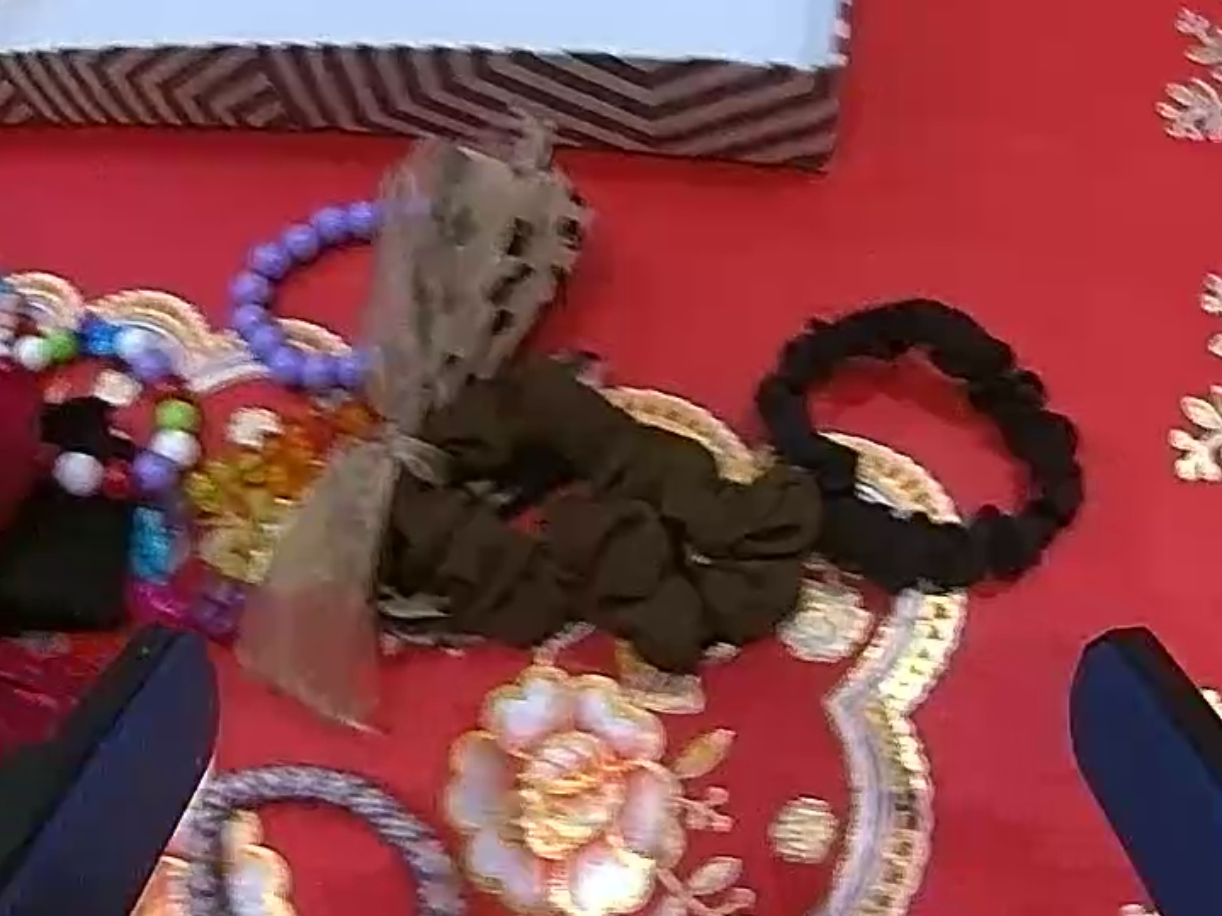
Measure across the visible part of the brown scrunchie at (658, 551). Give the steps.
Physical size ≈ 7.8 cm
Opposite edges: (400, 482), (809, 550)
Size in pixels = √((809 - 400)² + (550 - 482)²) = 415 px
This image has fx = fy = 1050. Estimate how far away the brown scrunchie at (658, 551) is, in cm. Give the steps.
Depth = focal length × physical size / size in pixels = 1050 × 7.8 / 415 = 19.7 cm
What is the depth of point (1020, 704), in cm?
18.7
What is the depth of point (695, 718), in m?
0.194
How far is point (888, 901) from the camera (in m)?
0.171
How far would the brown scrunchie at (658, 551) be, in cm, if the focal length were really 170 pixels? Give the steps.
Depth = focal length × physical size / size in pixels = 170 × 7.8 / 415 = 3.2 cm
